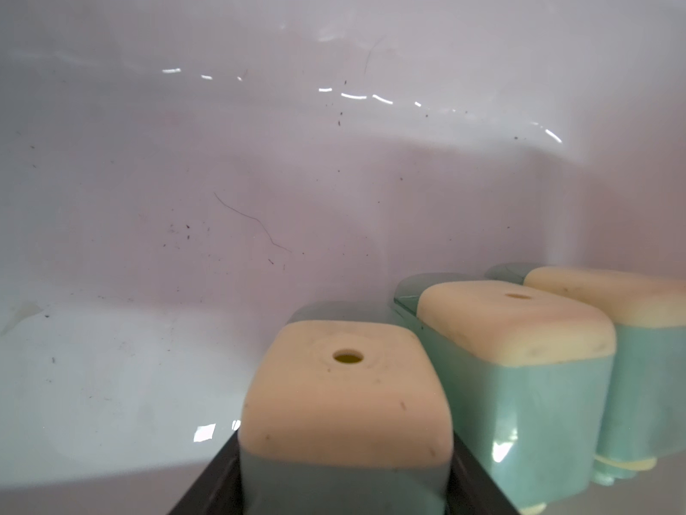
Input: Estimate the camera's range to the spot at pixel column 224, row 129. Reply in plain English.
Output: From the lens, the spot at pixel column 224, row 129 is about 133 mm away.
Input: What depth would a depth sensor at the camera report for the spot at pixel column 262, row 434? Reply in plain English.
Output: From the lens, the spot at pixel column 262, row 434 is about 71 mm away.
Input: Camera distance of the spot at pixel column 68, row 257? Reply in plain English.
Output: The range from the camera to the spot at pixel column 68, row 257 is 123 mm.
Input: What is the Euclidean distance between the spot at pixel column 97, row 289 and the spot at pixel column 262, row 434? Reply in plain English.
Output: Taking depth into account, the spot at pixel column 97, row 289 and the spot at pixel column 262, row 434 are 107 mm apart.
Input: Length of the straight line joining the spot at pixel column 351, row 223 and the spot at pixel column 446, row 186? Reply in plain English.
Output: The distance of the spot at pixel column 351, row 223 from the spot at pixel column 446, row 186 is about 57 mm.
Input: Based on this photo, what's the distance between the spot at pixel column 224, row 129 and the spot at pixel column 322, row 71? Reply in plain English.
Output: As the crow flies, the spot at pixel column 224, row 129 to the spot at pixel column 322, row 71 is 52 mm.
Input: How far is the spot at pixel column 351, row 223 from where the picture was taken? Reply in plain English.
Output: The camera is separated from the spot at pixel column 351, row 223 by 150 mm.
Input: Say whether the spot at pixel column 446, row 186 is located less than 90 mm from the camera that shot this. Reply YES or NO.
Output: NO
